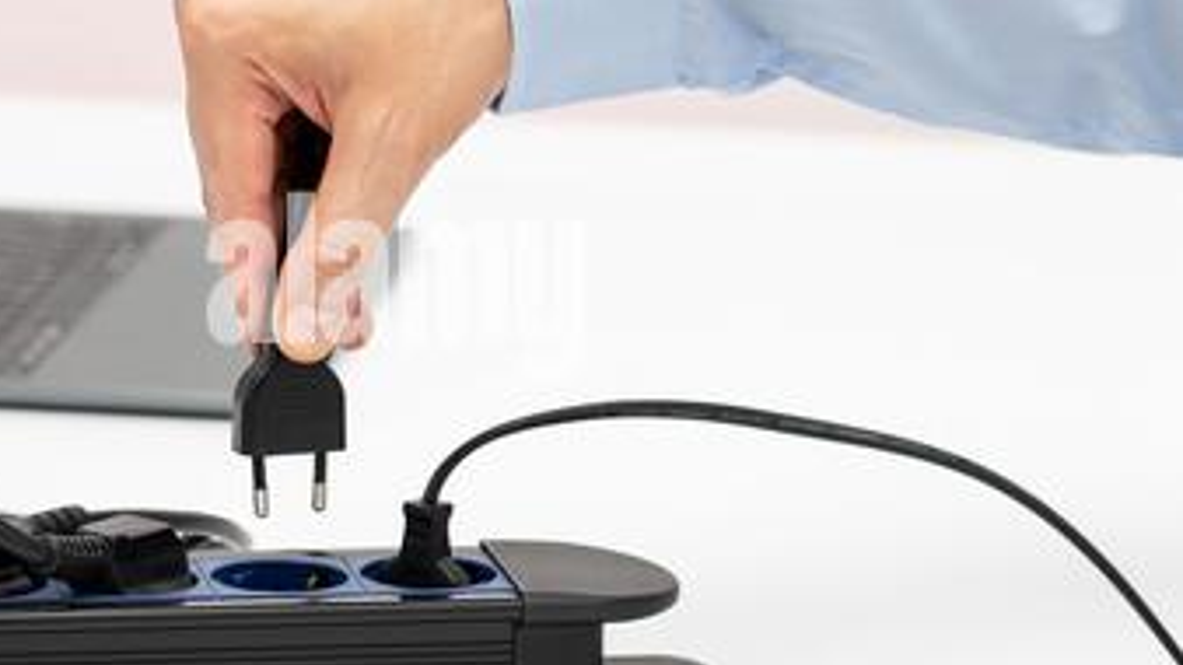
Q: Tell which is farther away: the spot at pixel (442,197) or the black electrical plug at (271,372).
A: spot at pixel (442,197)
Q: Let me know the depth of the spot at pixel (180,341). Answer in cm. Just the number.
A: 176
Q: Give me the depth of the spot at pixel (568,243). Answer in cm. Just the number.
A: 200
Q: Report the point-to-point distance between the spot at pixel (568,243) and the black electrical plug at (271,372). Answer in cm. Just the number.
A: 63
